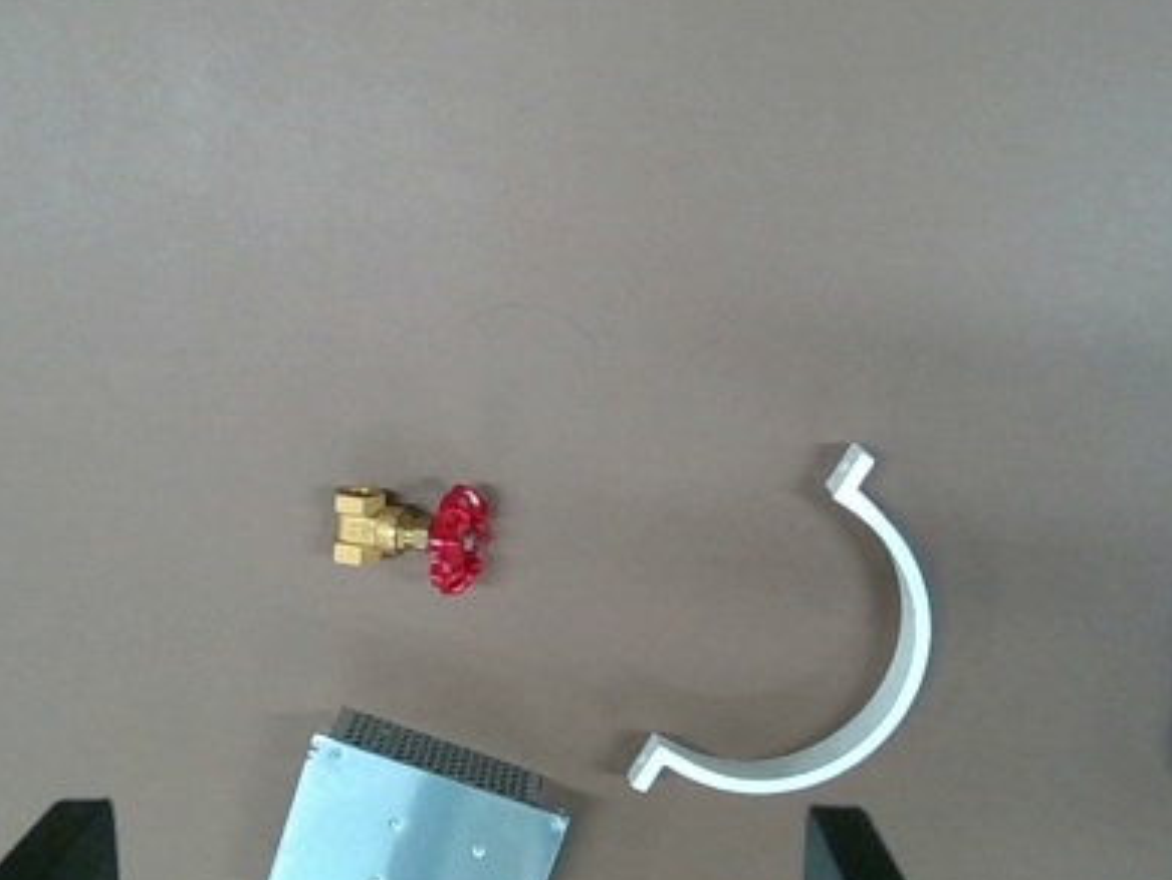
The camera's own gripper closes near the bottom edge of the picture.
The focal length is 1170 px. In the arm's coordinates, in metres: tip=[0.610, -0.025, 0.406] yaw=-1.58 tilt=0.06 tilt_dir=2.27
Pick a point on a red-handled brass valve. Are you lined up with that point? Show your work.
Red-handled brass valve: pixel (381, 528)
Going straight down, the gripper lands at: (548, 452)
Gap right in the picture ≈ -0.080 m
Gap up in the picture ≈ -0.032 m
Picture right, in the arm's axes = (cos(yaw), sin(yaw)) = (cos(-1.58), sin(-1.58)) = (-0.009, -1.000)
Picture up, in the arm's axes = (-sin(yaw), cos(yaw)) = (1.000, -0.009)
Move = gap right × picture right + gap up × picture up = -0.080 × (-0.009, -1.000) + (-0.032) × (1.000, -0.009) = (-0.031, 0.080) m
Goal = tip + move = (0.610, -0.025) + (-0.031, 0.080) = (0.579, 0.055) m
Length of the move = √((-0.031)² + 0.080²) = 0.086 m
Lined up (within 0.02 m)? 0.086 ≥ 0.02, so no
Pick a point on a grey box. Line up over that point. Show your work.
Grey box: pixel (420, 845)
Going straight down, the gripper lands at: (548, 452)
Gap right in the picture ≈ -0.065 m
Gap up in the picture ≈ -0.187 m
Picture right, in the arm's axes = (cos(yaw), sin(yaw)) = (cos(-1.58), sin(-1.58)) = (-0.009, -1.000)
Picture up, in the arm's axes = (-sin(yaw), cos(yaw)) = (1.000, -0.009)
Move = gap right × picture right + gap up × picture up = -0.065 × (-0.009, -1.000) + (-0.187) × (1.000, -0.009) = (-0.186, 0.067) m
Goal = tip + move = (0.610, -0.025) + (-0.186, 0.067) = (0.424, 0.042) m
Length of the move = √((-0.186)² + 0.067²) = 0.198 m
Lined up already (within 0.02 m)? 0.198 ≥ 0.02, so no
